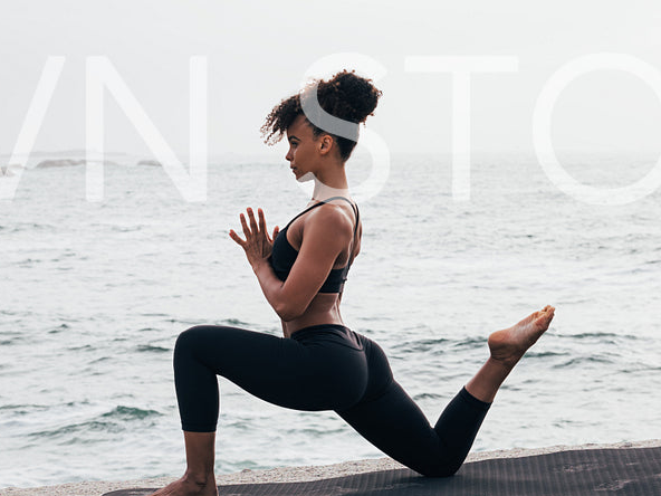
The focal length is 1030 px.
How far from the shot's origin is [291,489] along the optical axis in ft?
16.8

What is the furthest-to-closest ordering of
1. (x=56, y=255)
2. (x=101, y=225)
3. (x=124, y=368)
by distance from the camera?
(x=101, y=225) > (x=56, y=255) > (x=124, y=368)

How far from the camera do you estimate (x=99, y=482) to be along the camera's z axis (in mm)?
6649

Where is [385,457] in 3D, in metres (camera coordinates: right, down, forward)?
(0.36, 1.38, 7.04)

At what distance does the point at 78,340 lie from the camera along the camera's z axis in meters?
13.1

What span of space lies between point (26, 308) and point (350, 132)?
12.6 m

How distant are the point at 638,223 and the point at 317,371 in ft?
109

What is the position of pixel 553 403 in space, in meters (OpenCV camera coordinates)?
(2.01, 1.40, 9.62)

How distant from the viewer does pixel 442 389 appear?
10.3m

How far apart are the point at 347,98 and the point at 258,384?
4.25 feet

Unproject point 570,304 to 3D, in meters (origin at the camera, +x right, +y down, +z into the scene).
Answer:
(3.76, 0.86, 16.56)

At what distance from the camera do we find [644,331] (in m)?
13.6

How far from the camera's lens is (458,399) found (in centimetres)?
511

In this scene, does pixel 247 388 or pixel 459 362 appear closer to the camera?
pixel 247 388

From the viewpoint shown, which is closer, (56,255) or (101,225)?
(56,255)

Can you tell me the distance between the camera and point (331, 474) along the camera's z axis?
5.76 m

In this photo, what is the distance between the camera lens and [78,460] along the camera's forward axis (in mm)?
7934

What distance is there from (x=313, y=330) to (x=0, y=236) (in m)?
30.8

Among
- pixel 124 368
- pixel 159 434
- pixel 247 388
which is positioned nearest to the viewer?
pixel 247 388

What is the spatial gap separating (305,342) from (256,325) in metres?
10.3

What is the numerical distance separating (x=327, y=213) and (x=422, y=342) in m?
8.64

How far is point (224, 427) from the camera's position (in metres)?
8.70

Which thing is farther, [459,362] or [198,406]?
[459,362]
